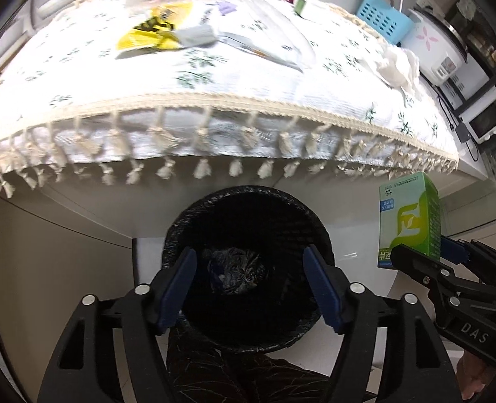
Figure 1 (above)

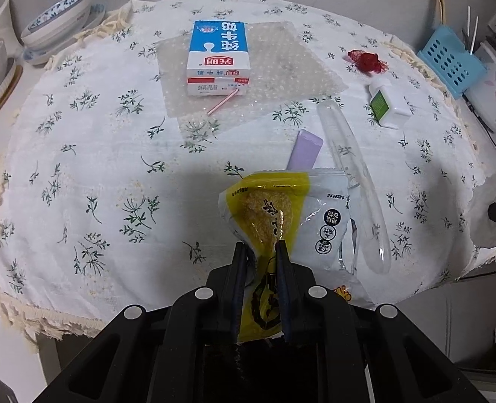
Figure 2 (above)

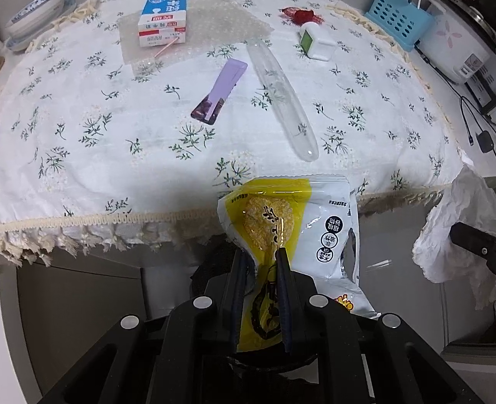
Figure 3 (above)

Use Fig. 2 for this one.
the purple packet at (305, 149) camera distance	22.6 cm.
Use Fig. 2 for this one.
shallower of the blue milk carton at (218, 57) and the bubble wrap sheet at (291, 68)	The blue milk carton.
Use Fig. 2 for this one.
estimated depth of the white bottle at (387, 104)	23.8 cm.
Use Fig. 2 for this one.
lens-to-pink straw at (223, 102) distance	23.2 cm.
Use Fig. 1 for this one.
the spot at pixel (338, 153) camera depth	17.3 cm.
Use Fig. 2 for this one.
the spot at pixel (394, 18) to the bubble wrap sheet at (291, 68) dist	39.9 cm.
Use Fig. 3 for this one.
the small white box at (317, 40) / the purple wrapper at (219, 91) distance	16.9 cm.
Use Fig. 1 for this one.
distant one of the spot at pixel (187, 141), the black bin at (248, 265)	The black bin at (248, 265).
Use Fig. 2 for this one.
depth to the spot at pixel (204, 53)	20.2 cm.
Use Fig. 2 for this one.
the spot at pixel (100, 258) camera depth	17.2 cm.
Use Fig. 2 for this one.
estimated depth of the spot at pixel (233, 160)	22.0 cm.
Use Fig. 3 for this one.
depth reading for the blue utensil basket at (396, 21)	37.5 cm.
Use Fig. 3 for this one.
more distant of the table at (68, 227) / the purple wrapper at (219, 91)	The purple wrapper.
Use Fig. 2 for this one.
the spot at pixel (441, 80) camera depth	35.6 cm.
